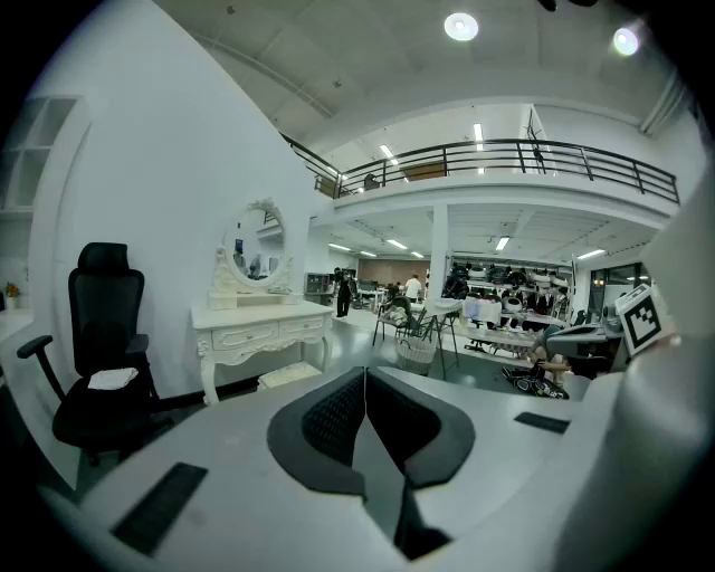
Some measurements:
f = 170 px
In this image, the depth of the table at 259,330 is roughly 896 millimetres.
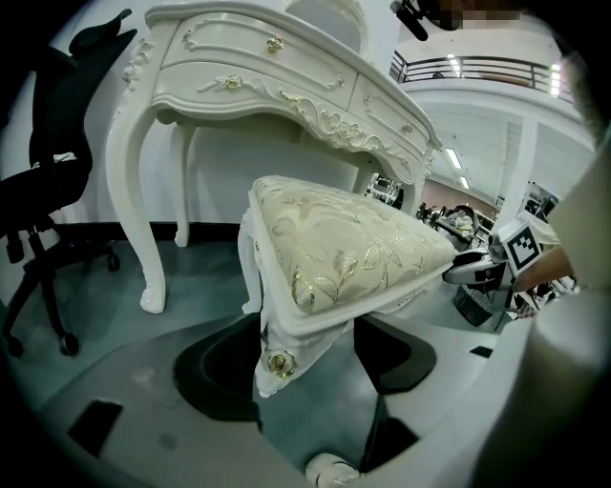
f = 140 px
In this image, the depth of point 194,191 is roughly 542 millimetres.
